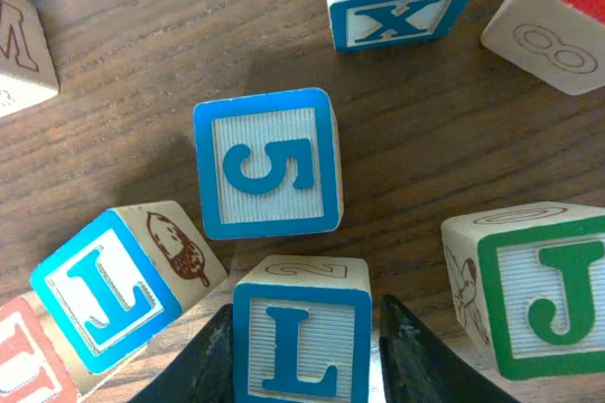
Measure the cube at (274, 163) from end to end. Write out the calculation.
Real size: about 3.0 cm
Edges: (198, 171), (338, 158)
Size in the image = sqrt((338 - 198)^2 + (171 - 158)^2) = 141 px
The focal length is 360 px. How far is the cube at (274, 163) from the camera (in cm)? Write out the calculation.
Depth = focal length * real size / size in the image = 360 * 3.0 / 141 = 7.7 cm
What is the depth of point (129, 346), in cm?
8.4
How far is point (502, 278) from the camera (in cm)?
7.1
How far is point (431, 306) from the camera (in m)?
0.103
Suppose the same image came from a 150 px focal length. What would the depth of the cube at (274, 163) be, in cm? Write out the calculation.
Depth = focal length * real size / size in the image = 150 * 3.0 / 141 = 3.2 cm
